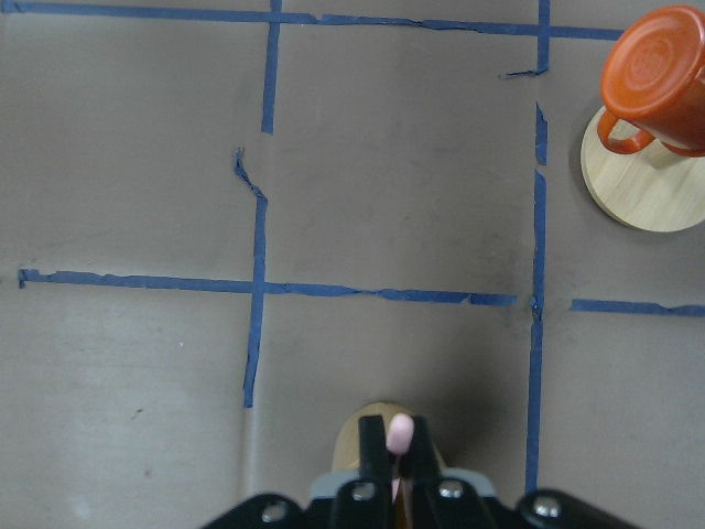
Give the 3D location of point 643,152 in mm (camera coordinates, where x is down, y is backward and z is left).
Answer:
(-90, -424, -238)

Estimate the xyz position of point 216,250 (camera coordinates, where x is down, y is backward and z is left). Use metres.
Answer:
(-0.009, -0.437, 0.122)

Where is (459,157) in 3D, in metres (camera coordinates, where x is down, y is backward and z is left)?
(-0.090, -0.439, -0.087)

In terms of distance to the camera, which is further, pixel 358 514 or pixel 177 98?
pixel 177 98

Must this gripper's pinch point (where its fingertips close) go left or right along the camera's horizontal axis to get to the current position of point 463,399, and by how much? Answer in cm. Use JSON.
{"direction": "right", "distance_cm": 7.6}

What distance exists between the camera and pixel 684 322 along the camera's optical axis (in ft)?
1.41

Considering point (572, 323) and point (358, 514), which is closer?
point (358, 514)

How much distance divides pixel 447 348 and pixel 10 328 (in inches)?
14.74

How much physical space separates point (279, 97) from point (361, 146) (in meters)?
0.08

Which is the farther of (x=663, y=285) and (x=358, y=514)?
(x=663, y=285)

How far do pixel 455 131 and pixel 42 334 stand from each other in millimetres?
395

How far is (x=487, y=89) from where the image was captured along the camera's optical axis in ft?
1.45

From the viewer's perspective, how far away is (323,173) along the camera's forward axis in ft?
1.44

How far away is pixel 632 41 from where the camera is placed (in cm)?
30.5

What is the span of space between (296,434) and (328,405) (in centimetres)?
3.6

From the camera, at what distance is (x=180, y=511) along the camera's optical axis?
42.5 centimetres

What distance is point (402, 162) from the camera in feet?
1.44

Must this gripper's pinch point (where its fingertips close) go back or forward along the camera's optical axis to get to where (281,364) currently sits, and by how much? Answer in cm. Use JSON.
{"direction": "forward", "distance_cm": 27.1}

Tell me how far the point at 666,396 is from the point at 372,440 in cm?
38.8

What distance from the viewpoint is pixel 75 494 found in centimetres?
42.6

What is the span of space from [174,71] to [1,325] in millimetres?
266

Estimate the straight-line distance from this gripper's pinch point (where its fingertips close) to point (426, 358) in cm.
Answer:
27.5

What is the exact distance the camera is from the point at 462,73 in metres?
0.44

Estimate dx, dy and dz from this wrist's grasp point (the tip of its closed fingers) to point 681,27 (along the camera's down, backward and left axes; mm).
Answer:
(-190, -120, -167)

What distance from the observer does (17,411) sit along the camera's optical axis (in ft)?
1.41
